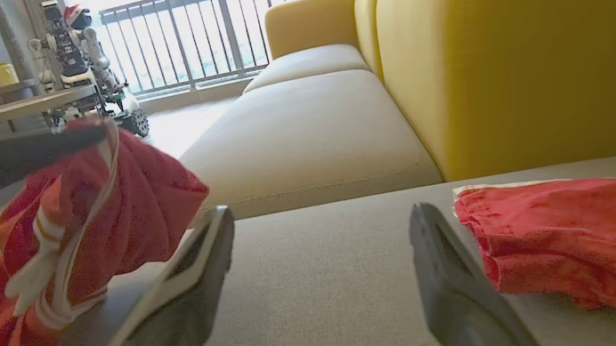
What is the depth value of the garment at (74,226)? Answer in a sentence. Answer: From the lens, the garment at (74,226) is about 30.5cm away.
Measure the yellow backrest at (519,29) to the spot at pixel (247,267), straight line. Answer in a sentence. Answer: The estimated distance from the spot at pixel (247,267) to the yellow backrest at (519,29) is 47.3cm.
Find the distance between the yellow backrest at (519,29) and the camera. Answer in a sentence. Answer: Measured from the camera, the yellow backrest at (519,29) is 58.3cm away.
Which one is closer to the lens, the spot at pixel (385,124) or the spot at pixel (139,181), in this image? Answer in a sentence. Answer: Out of the spot at pixel (385,124) and the spot at pixel (139,181), closest to the camera is the spot at pixel (139,181).
Quick one: depth of the spot at pixel (67,98)? Answer in a sentence. Answer: The camera is separated from the spot at pixel (67,98) by 241.5cm.
Compute the depth difference, the spot at pixel (247,267) minus the spot at pixel (117,158). Answer in a sentence. Answer: How much farther the spot at pixel (247,267) is than the spot at pixel (117,158) from the camera: 10.3cm.
What depth does the camera see the spot at pixel (199,146) at? Answer in a sentence. Answer: The image puts the spot at pixel (199,146) at a depth of 105.8cm.
